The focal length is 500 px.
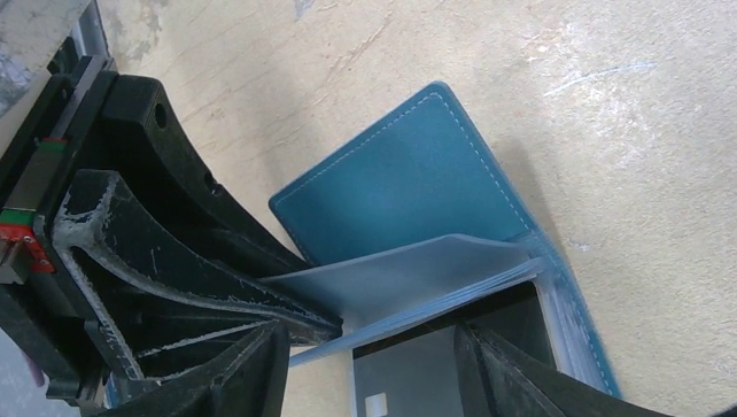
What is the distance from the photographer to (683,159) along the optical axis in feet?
0.50

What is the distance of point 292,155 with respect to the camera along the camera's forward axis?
265 mm

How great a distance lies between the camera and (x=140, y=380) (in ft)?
0.59

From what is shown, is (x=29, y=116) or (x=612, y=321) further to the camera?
(x=612, y=321)

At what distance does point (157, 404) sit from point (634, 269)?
145 mm

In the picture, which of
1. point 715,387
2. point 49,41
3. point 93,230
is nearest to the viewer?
point 49,41

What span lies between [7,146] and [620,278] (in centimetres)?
18.2

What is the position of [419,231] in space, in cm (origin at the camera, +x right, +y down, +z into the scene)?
(1.9, 0.9, 18.4)

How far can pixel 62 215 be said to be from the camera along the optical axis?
0.390 ft

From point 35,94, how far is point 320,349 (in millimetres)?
123

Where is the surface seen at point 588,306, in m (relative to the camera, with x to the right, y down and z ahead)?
(0.075, 0.033, 0.168)

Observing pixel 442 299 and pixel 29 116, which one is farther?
pixel 442 299

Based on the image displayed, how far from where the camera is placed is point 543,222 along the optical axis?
0.588 feet

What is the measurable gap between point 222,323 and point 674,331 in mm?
149

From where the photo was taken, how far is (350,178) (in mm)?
193

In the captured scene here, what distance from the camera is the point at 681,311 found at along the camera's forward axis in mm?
150

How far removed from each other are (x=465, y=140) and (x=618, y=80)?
56 millimetres

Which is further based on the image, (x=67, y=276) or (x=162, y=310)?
(x=162, y=310)

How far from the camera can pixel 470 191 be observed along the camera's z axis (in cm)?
16.9

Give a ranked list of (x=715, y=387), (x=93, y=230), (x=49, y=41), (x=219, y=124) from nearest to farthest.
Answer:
(x=49, y=41) → (x=93, y=230) → (x=715, y=387) → (x=219, y=124)

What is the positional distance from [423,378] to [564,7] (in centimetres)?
14.5

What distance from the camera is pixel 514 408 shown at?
0.08 m

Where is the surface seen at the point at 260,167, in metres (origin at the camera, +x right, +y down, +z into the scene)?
(-0.061, -0.023, 0.281)
